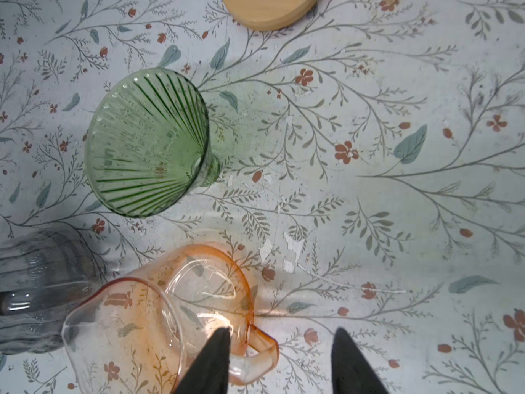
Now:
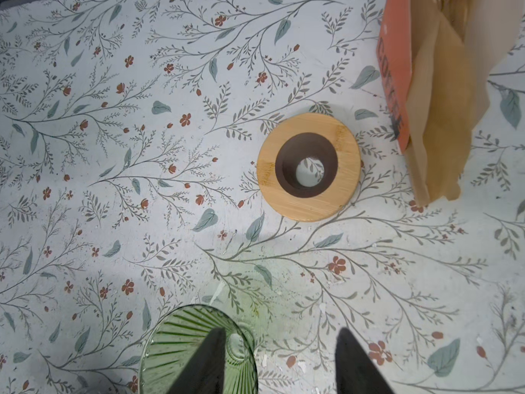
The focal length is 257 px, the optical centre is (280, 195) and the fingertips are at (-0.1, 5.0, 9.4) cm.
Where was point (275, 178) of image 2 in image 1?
out of view
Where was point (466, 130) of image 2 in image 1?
out of view
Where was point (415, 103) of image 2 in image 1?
out of view
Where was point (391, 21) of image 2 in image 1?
out of view
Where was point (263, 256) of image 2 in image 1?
[228, 81]
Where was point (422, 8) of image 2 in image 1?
out of view
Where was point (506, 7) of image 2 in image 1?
out of view
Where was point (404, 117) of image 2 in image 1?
out of view
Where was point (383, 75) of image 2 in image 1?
out of view
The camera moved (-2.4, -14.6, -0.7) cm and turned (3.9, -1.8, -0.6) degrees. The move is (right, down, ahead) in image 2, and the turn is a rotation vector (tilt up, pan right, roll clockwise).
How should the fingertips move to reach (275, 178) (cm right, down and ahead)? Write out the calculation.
Match in image 1: out of view, so can't triangulate
Depth by eye ≈ 24.9 cm
Right of the camera = (x − centre x) × depth / focal length = (275 − 280) × 24.9 / 257 = -0.5 cm
Down from the camera = (y − centre y) × depth / focal length = (178 − 195) × 24.9 / 257 = -1.6 cm
Offset = (right, down, depth) − fingertips = (-0.5, -1.6, 24.9) − (-0.1, 5.0, 9.4) = (-0.4, -6.6, 15.5) cm
Between the fingers? no
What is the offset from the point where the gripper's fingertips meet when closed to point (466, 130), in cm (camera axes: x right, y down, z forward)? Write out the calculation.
Match in image 1: out of view, so can't triangulate
Depth by eye ≈ 16.3 cm
Right of the camera ≈ 11.8 cm
Down from the camera ≈ -3.9 cm
Offset = (right, down, depth) − fingertips = (11.8, -3.9, 16.3) − (-0.1, 5.0, 9.4) = (11.9, -8.9, 6.9) cm
Between the fingers? no
